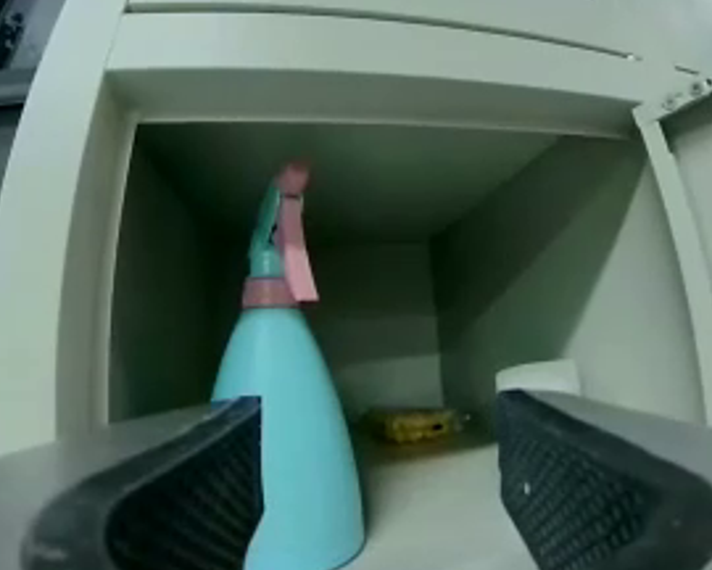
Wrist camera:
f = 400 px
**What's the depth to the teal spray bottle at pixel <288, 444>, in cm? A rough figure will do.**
~19 centimetres.

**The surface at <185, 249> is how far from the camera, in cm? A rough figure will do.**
~36 centimetres.

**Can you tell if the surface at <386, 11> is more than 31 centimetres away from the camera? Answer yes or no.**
No.

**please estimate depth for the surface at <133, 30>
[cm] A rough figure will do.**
~13 centimetres.

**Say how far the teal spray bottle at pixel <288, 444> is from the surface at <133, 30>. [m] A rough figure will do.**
~0.19 metres.

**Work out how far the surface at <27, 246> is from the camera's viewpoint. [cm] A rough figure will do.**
~11 centimetres.

